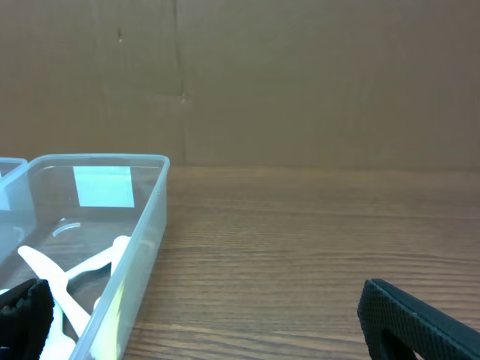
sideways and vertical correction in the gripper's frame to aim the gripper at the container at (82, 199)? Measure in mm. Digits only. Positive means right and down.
(-173, 150)
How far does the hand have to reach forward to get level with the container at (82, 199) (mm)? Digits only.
338
